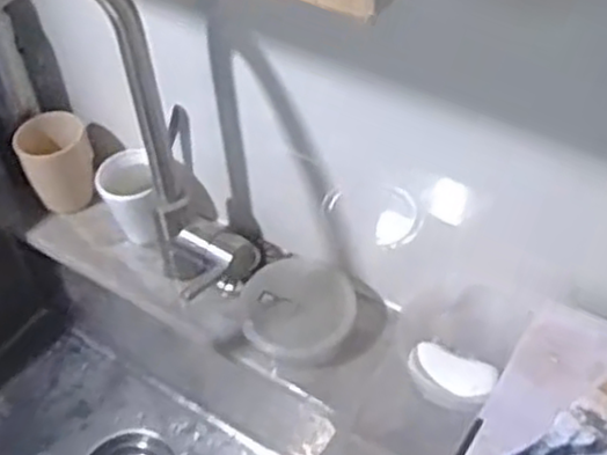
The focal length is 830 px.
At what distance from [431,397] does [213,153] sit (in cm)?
33.5

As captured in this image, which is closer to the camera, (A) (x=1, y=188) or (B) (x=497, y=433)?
(B) (x=497, y=433)

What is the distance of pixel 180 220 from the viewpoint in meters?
0.91

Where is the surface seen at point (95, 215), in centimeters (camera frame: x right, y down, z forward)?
(-23.3, -1.6, 94.3)

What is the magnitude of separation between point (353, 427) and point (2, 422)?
554 mm

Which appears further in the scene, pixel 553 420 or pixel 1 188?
pixel 1 188

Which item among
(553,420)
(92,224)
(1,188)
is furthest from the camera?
(1,188)

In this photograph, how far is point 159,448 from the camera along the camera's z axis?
1053 millimetres

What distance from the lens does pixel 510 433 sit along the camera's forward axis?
0.62 meters

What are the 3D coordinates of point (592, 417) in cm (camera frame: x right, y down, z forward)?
(20.5, 13.2, 61.0)

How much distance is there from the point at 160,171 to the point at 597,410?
50.5 cm

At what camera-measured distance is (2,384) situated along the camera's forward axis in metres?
1.12

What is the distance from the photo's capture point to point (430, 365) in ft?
2.46

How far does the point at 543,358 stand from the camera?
25.79 inches

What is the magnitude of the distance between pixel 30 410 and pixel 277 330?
424mm

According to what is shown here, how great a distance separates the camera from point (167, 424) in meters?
1.07

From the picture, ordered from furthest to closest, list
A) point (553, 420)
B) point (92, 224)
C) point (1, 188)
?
1. point (1, 188)
2. point (92, 224)
3. point (553, 420)

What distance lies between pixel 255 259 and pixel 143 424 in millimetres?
330

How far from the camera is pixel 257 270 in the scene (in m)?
0.87

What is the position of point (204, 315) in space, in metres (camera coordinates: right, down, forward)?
(-0.103, 0.089, 0.889)

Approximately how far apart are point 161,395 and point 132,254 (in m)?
0.25

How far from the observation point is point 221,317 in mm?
881
